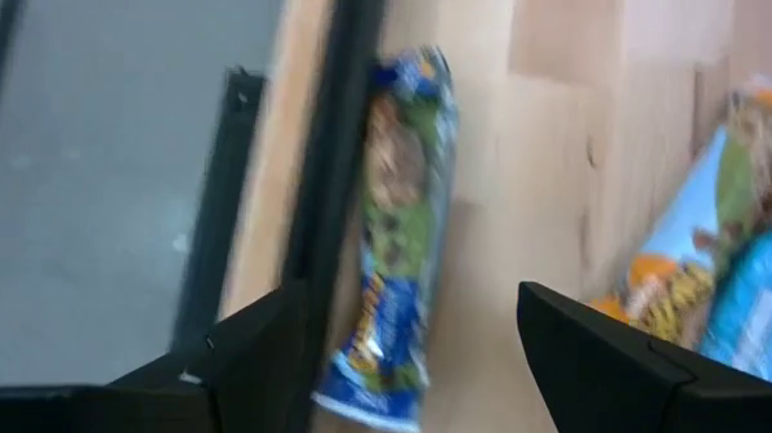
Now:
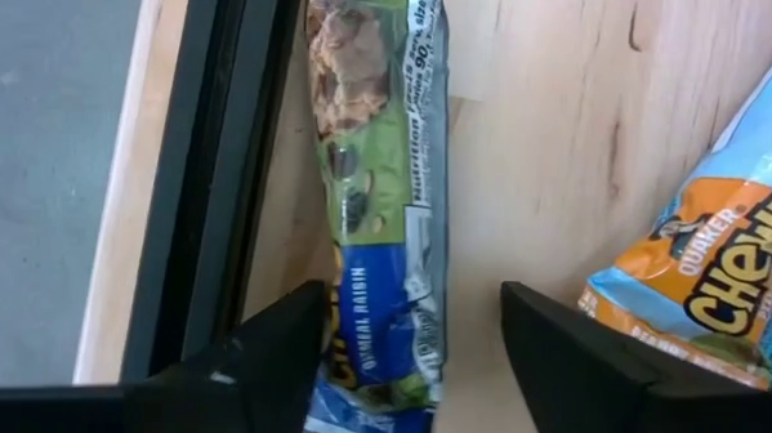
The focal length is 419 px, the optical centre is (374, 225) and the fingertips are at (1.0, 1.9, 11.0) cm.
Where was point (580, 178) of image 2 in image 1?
[560, 256]
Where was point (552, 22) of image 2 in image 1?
[532, 152]
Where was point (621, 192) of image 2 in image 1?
[591, 264]
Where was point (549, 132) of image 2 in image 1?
[535, 223]
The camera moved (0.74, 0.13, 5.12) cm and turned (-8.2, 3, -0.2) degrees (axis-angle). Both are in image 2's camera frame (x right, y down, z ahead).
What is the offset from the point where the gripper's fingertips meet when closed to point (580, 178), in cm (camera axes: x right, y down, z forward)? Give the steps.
Same point in image 1: (560, 256)
Lens distortion: small
Without the rotation = (560, 256) rotated by (8.2, -3, 0.2) degrees = (534, 196)
Parallax in x = 534 - 580 = -46 px
Pixels from centre = 534 - 374 = 160 px
Depth = (focal length * move right - pixels from centre * move ahead) / parallax = (419 * 0.74 - 160 * 5.12) / (-46) = (310.06 - 819.2) / (-46) = -509.14 / (-46) = 11.1 cm
Right of the camera = (x - centre x) * depth / focal length = (580 - 374) * 11.1 / 419 = 5.5 cm
Down from the camera = (y - centre y) * depth / focal length = (178 - 225) * 11.1 / 419 = -1.2 cm
From the fingertips = (right, down, depth) - fingertips = (5.5, -1.2, 11.1) - (1.0, 1.9, 11.0) = (4.5, -3.1, 0.1) cm
Between the fingers? no
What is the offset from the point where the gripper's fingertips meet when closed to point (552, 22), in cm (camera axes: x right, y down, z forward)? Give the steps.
Same point in image 1: (532, 152)
Lens distortion: small
Without the rotation = (532, 152) rotated by (8.2, -3, 0.2) degrees = (513, 91)
Parallax in y = 91 - 22 = 69 px
Pixels from centre = 91 - 225 = -134 px
Depth = (focal length * move down - pixels from centre * move ahead) / parallax = (419 * 0.13 - (-134) * 5.12) / 69 = (54.47 - (-686.08)) / 69 = 740.55 / 69 = 10.7 cm
Right of the camera = (x - centre x) * depth / focal length = (552 - 374) * 10.7 / 419 = 4.5 cm
Down from the camera = (y - centre y) * depth / focal length = (22 - 225) * 10.7 / 419 = -5.2 cm
From the fingertips = (right, down, depth) - fingertips = (4.5, -5.2, 10.7) - (1.0, 1.9, 11.0) = (3.5, -7.1, -0.3) cm
Between the fingers? no
